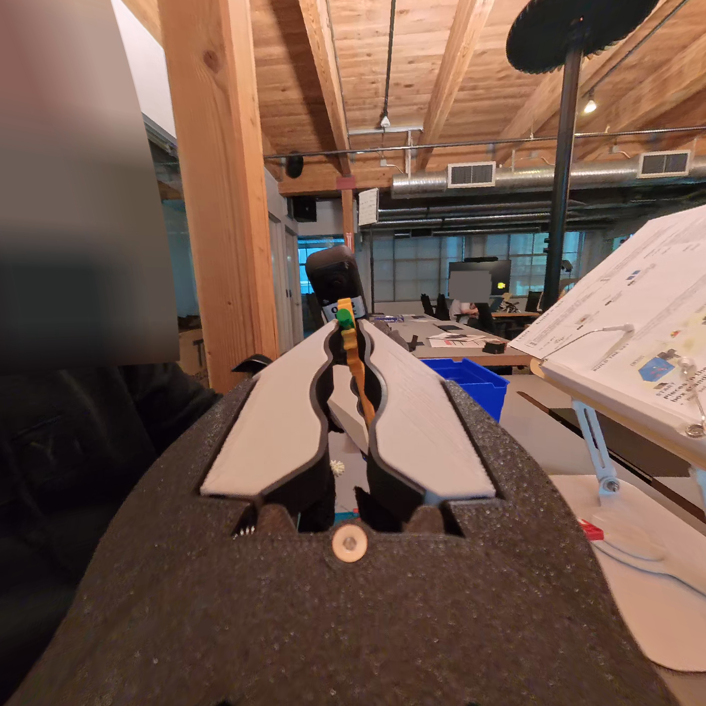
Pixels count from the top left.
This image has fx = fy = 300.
Q1. how far behind the surface at 548,315, depth-wise, is the surface at 295,40 (centimeters)?
A1. 230.3 centimeters

Q2. From the camera, how far is the surface at 673,123 (centimeters)?
A2. 420.8 centimeters

Q3. camera to the surface at 304,525 distance pls
I need it in centimeters.
A3. 31.1 centimeters

